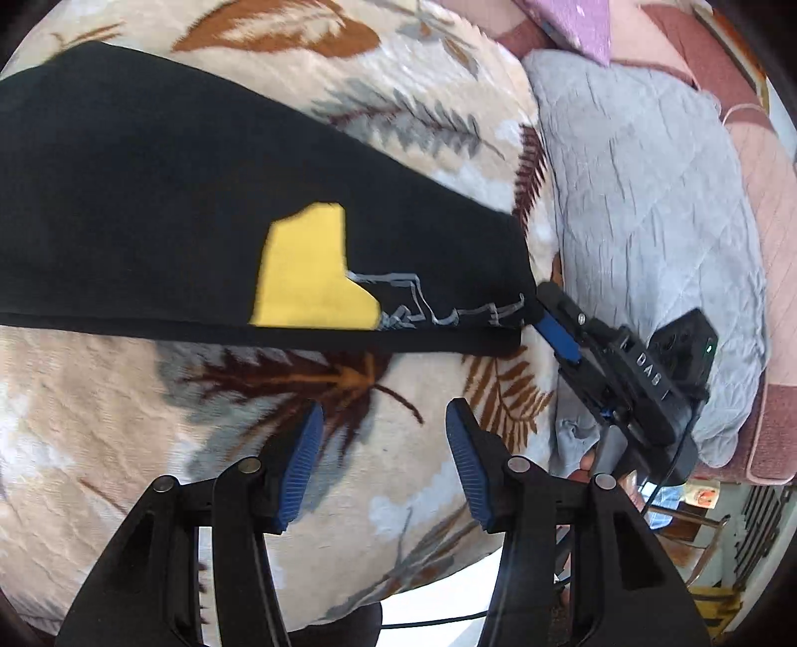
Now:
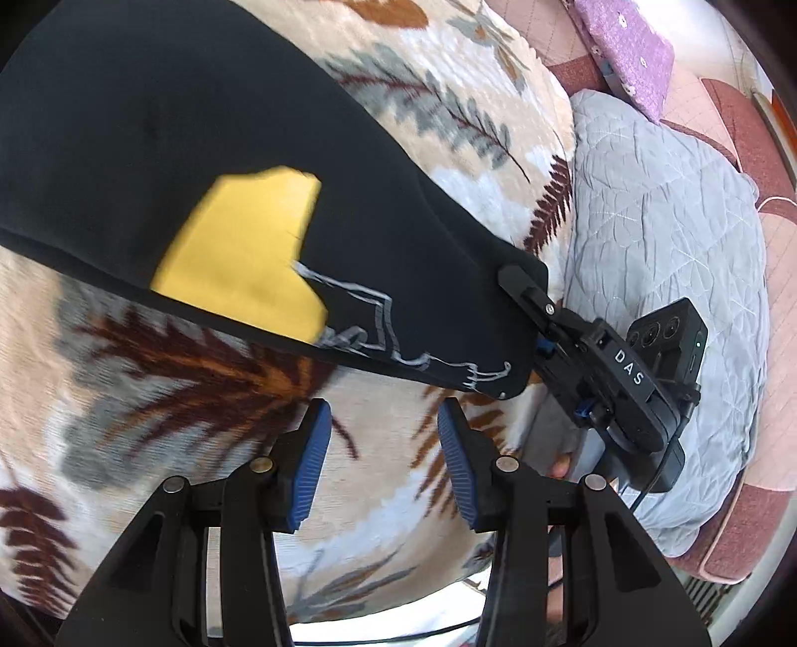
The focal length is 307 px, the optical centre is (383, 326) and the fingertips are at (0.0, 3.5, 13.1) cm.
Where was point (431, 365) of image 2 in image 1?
[460, 319]
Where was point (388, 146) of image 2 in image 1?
[388, 164]
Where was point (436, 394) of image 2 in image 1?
[471, 357]
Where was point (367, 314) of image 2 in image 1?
[406, 294]
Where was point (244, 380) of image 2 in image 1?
[326, 382]
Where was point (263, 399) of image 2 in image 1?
[345, 393]
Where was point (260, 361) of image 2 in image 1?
[335, 364]
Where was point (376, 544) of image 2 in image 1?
[453, 495]
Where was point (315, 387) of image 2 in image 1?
[380, 375]
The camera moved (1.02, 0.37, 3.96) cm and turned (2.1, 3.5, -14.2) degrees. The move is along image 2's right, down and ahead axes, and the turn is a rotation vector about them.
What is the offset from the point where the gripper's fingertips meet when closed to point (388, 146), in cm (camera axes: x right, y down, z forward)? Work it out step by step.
In image 1: (388, 164)
Lens distortion: too large to triangulate
Estimated depth ≈ 13.0 cm
Right of the camera ≈ 0.2 cm
Down from the camera ≈ -8.7 cm
From the fingertips = (right, down, depth) - fingertips = (0.2, -8.7, 13.0) - (0.0, 3.5, 13.1) = (0.2, -12.2, -0.1) cm
Between the fingers? no
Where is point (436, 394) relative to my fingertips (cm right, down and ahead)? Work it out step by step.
In image 1: (471, 357)
Lens distortion: small
Without the rotation = (471, 357) rotated by (-2.1, -3.5, 14.2) degrees = (440, 386)
Parallax in y = 386 - 394 = -8 px, too small to triangulate
Estimated depth ≈ 17.9 cm
Right of the camera = (x - centre x) · depth / focal length = (436 - 383) · 17.9 / 307 = 3.1 cm
Down from the camera = (y - centre y) · depth / focal length = (394 - 326) · 17.9 / 307 = 4.0 cm
From the fingertips = (right, down, depth) - fingertips = (3.1, 4.0, 17.9) - (0.0, 3.5, 13.1) = (3.1, 0.5, 4.8) cm
Between the fingers? no
